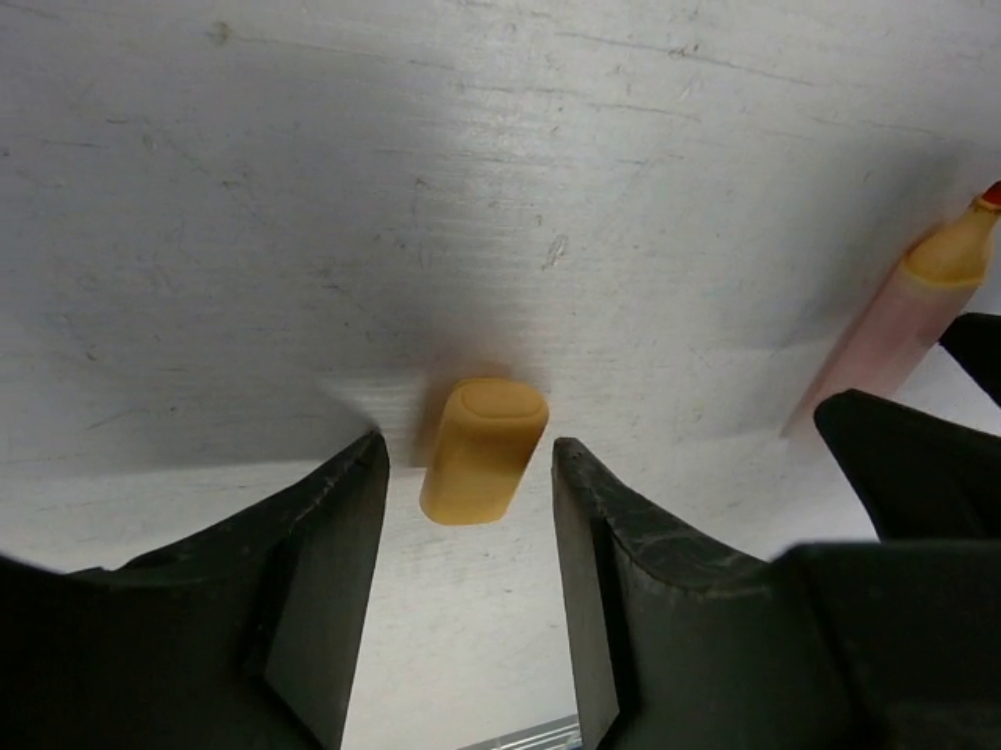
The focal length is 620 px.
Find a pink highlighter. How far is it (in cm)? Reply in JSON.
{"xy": [929, 288], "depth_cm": 16.0}
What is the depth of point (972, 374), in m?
0.194
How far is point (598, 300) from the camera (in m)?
0.140
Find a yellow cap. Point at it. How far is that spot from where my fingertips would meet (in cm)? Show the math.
Where the fingertips would meet: pixel (466, 450), depth: about 14.9 cm
Yellow cap: pixel (495, 417), depth: about 13.4 cm
Ahead = object depth - fingertip depth = 13.4 - 14.9 = -1.5 cm
Right of the fingertips: about 0.7 cm
Down from the fingertips: about -0.9 cm
Distance = sqrt(ahead^2 + right^2 + down^2) = sqrt((-1.5)^2 + 0.7^2 + (-0.9)^2) = 1.9 cm
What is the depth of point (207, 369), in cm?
11.8
